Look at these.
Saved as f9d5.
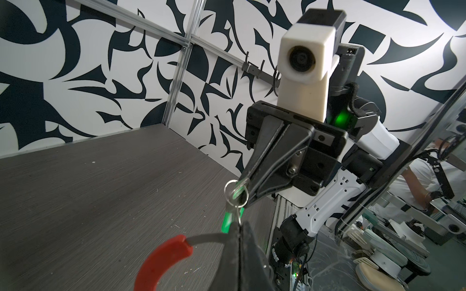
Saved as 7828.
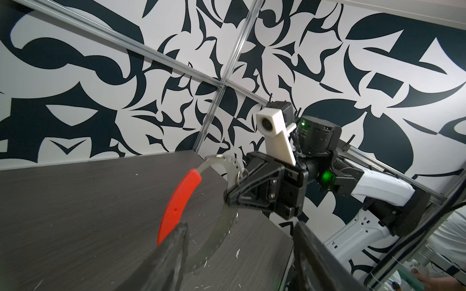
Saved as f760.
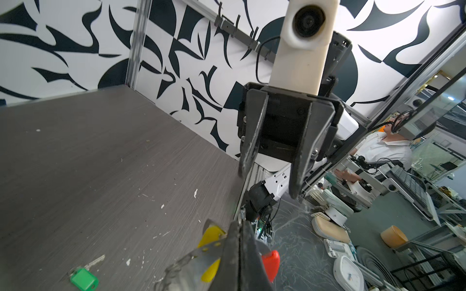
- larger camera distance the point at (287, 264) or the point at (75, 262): The point at (287, 264)
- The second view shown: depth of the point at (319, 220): 29.2 in
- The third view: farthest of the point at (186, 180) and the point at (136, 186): The point at (186, 180)
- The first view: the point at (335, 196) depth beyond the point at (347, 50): 10.2 in
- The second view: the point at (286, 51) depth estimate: 31.7 in
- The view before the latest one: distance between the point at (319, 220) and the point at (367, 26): 30.9 in
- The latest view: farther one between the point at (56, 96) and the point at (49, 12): The point at (56, 96)
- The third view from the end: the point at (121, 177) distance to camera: 20.2 in
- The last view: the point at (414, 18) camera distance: 20.4 in
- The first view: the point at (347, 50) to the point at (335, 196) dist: 15.0 in
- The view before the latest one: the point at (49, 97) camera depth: 17.9 in
